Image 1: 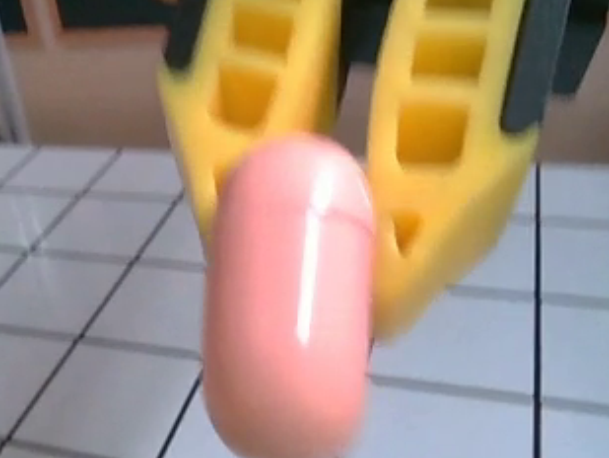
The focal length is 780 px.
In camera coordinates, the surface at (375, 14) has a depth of 17.9 cm.
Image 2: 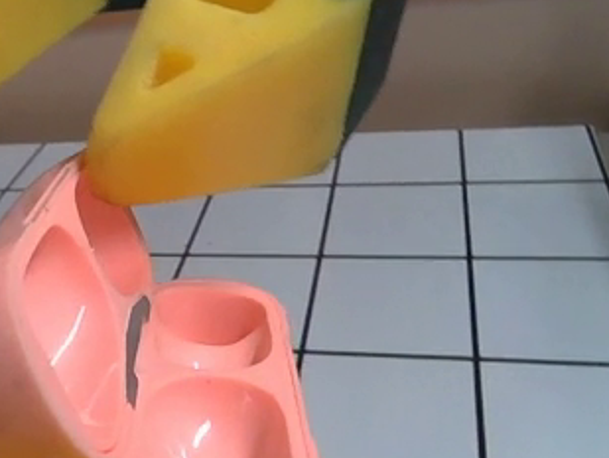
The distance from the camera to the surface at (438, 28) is 72.7 cm.
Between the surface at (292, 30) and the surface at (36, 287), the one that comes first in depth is the surface at (36, 287).
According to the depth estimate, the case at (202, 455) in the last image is 7.9 cm from the camera.
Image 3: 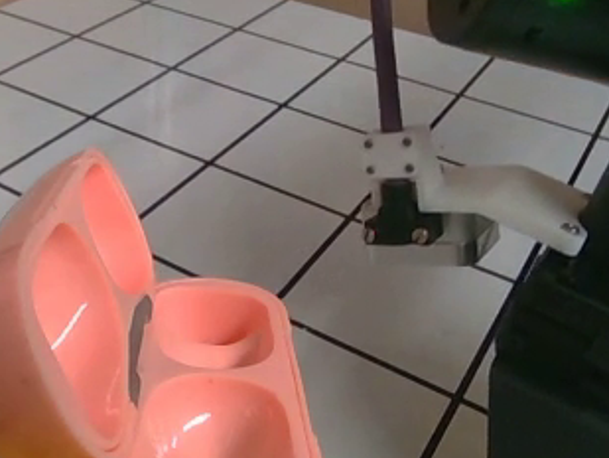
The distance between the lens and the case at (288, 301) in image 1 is 9.4 cm.
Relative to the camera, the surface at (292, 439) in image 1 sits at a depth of 9.5 cm.
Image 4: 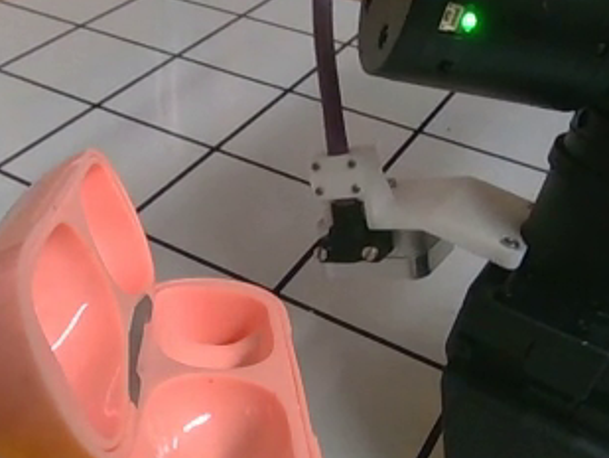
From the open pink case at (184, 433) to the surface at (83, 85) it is 51.7 cm.
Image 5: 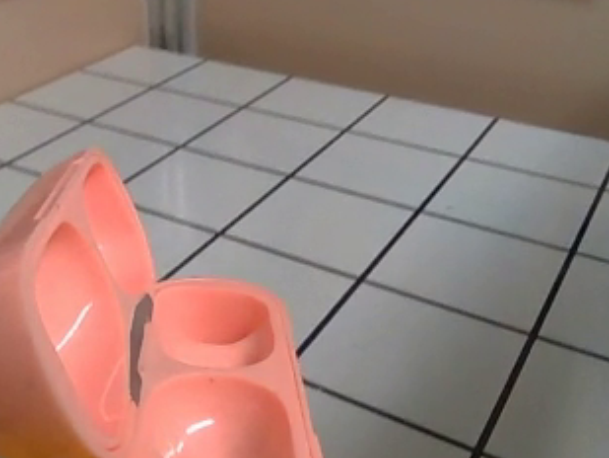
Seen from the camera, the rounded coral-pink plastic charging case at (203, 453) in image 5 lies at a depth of 8.0 cm.
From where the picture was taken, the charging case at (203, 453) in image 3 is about 8.0 cm away.
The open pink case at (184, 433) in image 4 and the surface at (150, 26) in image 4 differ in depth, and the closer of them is the open pink case at (184, 433) in image 4.
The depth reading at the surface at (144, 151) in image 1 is 79.6 cm.
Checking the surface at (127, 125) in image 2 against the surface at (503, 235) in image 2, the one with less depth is the surface at (127, 125) in image 2.
